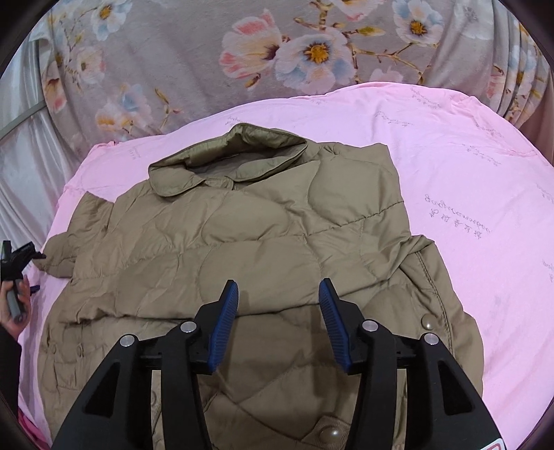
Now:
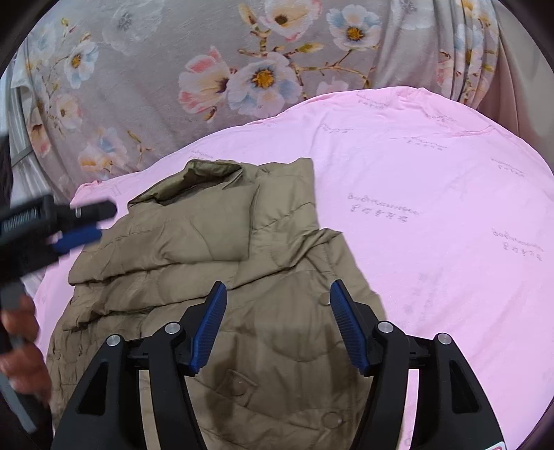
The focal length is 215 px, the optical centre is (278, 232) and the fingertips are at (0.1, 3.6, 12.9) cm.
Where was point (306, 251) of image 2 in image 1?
[401, 261]
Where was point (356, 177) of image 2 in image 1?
[428, 178]
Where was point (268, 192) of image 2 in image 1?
[347, 180]
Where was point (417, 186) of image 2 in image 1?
[484, 201]
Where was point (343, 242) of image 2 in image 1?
[438, 254]
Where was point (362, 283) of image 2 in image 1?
[457, 304]
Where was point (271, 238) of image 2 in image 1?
[360, 240]
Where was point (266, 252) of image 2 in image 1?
[355, 258]
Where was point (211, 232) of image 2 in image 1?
[275, 219]
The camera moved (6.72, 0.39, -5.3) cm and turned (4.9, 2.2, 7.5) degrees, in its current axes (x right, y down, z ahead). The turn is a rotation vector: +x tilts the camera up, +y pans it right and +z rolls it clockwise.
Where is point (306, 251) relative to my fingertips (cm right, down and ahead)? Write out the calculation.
Match in image 1: (401, 261)
Lens distortion: too large to triangulate
Depth by eye ≈ 19.3 cm
Right of the camera = (x - centre x) × depth / focal length = (306 - 278) × 19.3 / 215 = 2.5 cm
Down from the camera = (y - centre y) × depth / focal length = (251 - 232) × 19.3 / 215 = 1.7 cm
Offset = (right, down, depth) - fingertips = (2.5, 1.7, 19.3) - (0.1, 3.6, 12.9) = (2.4, -1.9, 6.4) cm
Between the fingers? no
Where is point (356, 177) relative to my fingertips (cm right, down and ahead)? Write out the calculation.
Match in image 1: (428, 178)
Lens distortion: too large to triangulate
Depth by eye ≈ 29.9 cm
Right of the camera ≈ 11.6 cm
Down from the camera ≈ -8.2 cm
Offset = (right, down, depth) - fingertips = (11.6, -8.2, 29.9) - (0.1, 3.6, 12.9) = (11.5, -11.8, 17.0) cm
Between the fingers? no
